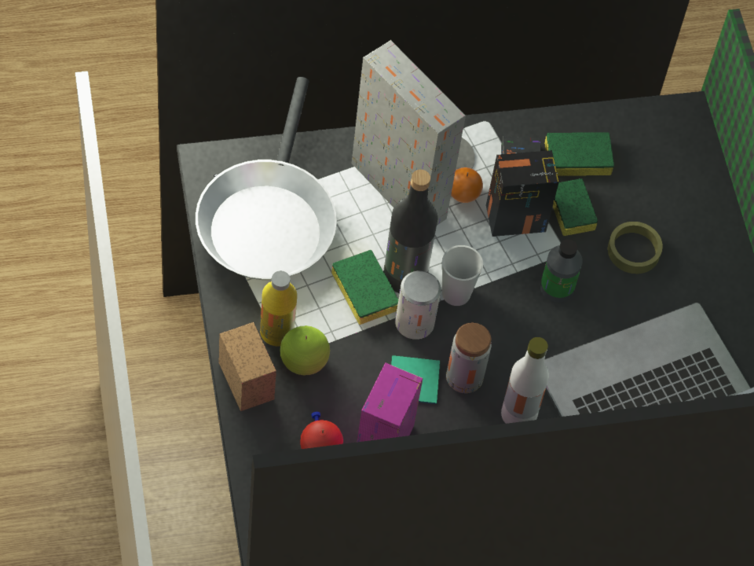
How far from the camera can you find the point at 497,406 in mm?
3579

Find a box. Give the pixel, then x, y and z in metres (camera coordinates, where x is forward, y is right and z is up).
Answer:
(405,129), at (3.559, 0.047, 0.253)

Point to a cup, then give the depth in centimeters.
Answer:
(460, 273), 367.4 centimeters

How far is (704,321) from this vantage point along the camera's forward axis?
12.069ft

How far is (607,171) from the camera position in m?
3.82

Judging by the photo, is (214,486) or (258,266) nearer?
(258,266)

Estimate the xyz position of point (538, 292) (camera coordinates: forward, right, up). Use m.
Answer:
(3.699, 0.276, -0.017)

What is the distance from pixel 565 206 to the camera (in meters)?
3.76

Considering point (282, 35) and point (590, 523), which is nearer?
point (590, 523)

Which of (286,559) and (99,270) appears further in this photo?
(99,270)

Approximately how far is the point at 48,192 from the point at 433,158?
1457mm

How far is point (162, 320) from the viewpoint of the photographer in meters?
4.60

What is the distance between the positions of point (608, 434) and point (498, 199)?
31.16 inches

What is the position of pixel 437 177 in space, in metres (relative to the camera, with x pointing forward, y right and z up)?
(3.599, 0.100, 0.176)

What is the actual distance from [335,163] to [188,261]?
2.636ft

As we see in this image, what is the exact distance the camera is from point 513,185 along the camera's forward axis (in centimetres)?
361.7

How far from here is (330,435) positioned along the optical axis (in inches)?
136.20

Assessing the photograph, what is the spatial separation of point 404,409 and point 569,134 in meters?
0.72

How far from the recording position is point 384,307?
3627 mm
